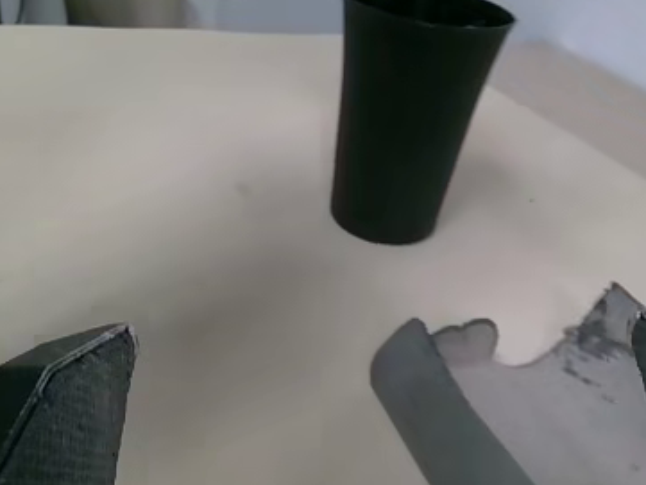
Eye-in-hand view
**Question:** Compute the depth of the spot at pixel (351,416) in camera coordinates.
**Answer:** 25.1 centimetres

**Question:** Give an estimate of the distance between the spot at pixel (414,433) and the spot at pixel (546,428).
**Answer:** 5.6 centimetres

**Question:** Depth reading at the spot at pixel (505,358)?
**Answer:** 29.3 centimetres

